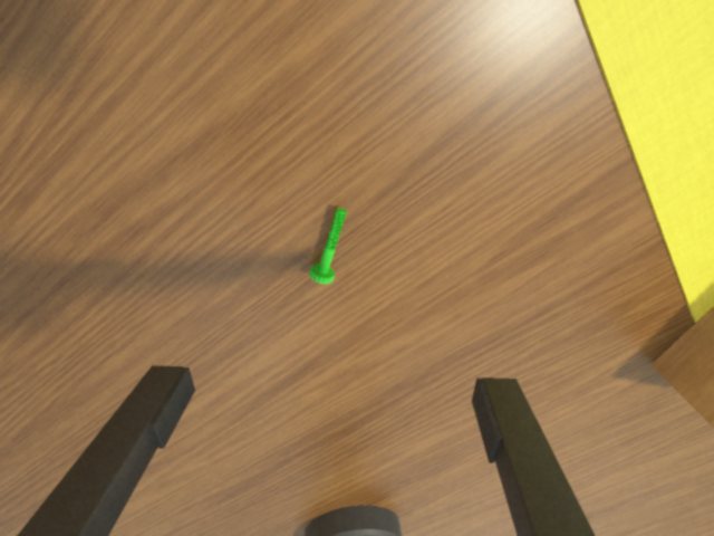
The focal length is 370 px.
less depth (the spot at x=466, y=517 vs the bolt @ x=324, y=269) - The bolt @ x=324, y=269
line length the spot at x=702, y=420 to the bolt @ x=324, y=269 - 35.6 cm
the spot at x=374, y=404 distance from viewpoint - 25.0 cm
